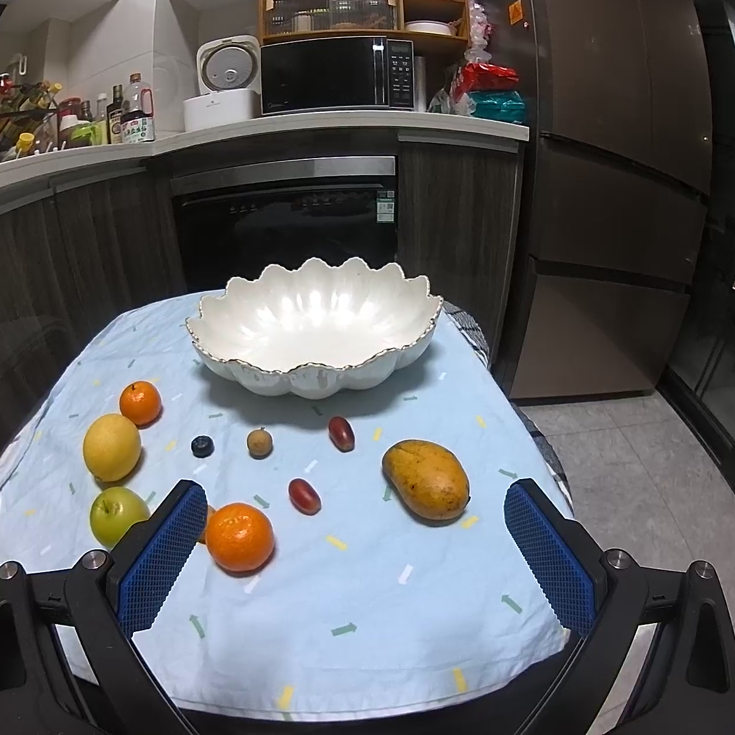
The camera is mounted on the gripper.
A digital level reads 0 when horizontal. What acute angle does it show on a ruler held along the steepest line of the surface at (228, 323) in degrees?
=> 50
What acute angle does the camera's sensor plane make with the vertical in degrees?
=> 33
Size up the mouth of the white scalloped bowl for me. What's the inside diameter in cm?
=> 27.1
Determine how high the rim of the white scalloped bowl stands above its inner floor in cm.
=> 6.2
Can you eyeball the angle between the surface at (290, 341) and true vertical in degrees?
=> 88
